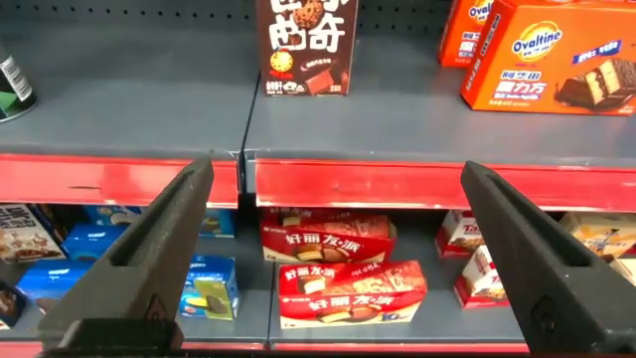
- The spot at pixel (38, 127) closer than 100 millimeters to the lens? Yes or no?
- No
- What distance separates the spot at pixel (144, 151) from the camera?
- 241 millimeters
- Of the two, the spot at pixel (52, 103) and the spot at pixel (519, 252), which one is farther back?
- The spot at pixel (52, 103)
- How far away does the spot at pixel (345, 132) sit from the point where this was shot?
- 269 millimeters
